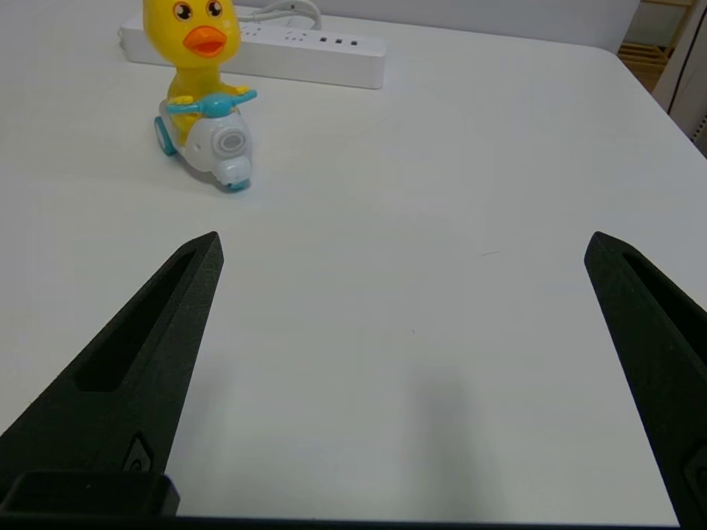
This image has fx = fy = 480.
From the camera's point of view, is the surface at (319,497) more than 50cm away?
No

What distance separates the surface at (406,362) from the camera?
Estimated at 23.6cm.

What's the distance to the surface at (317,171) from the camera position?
About 34.0cm from the camera.

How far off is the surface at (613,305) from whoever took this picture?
12.4cm from the camera.

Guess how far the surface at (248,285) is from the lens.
Close to 25.9cm.

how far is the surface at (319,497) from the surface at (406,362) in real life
Straight line: 7.8cm.

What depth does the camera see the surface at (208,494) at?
It's 18.3cm away.

